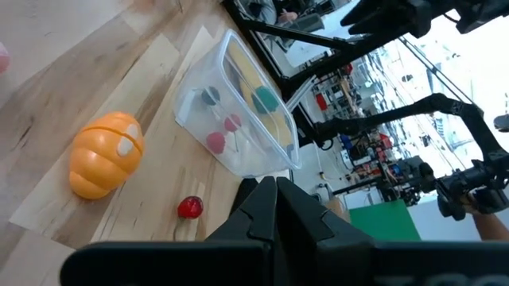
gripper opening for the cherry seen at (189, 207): 2.2 centimeters
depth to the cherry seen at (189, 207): 23.3 centimeters
